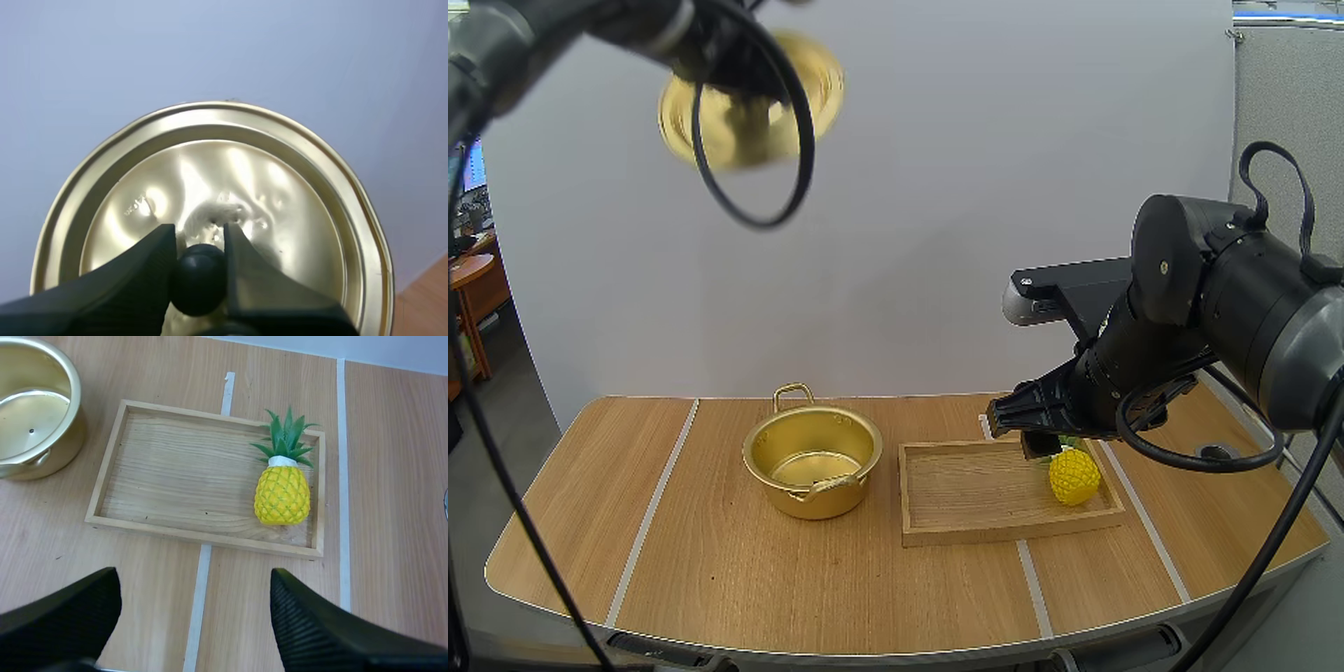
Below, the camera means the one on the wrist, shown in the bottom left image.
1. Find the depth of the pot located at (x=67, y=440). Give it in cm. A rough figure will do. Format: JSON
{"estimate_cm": 29}
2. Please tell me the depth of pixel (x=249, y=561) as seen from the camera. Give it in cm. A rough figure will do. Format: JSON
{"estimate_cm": 31}
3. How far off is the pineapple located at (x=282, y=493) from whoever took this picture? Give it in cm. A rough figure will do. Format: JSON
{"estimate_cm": 27}
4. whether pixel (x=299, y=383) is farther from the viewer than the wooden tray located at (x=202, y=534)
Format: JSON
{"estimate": true}
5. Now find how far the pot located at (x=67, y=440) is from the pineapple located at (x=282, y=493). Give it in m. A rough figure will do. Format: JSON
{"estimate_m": 0.24}
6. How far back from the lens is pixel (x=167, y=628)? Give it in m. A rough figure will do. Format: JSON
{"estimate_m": 0.28}
